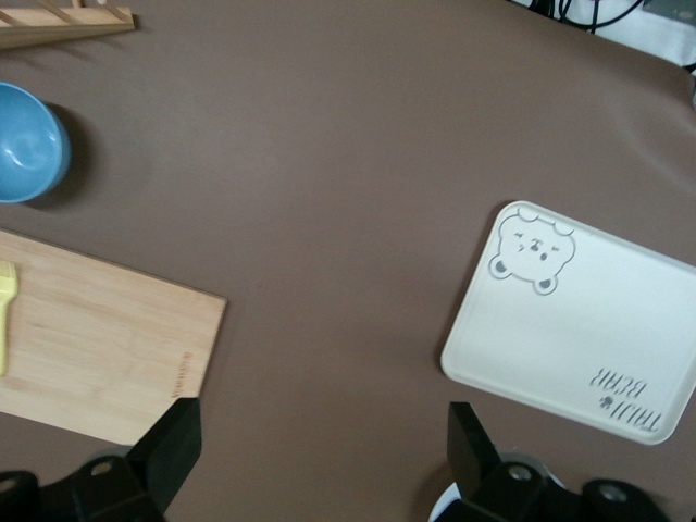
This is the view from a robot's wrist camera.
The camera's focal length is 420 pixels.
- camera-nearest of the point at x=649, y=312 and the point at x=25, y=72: the point at x=25, y=72
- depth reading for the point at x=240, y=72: 0.536 m
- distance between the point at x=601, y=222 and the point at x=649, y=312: 0.154 m
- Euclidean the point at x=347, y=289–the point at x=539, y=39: 0.419 m
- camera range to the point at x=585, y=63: 0.559 m
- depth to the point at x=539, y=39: 0.552 m
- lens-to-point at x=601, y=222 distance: 0.588 m
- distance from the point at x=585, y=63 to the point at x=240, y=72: 0.456 m
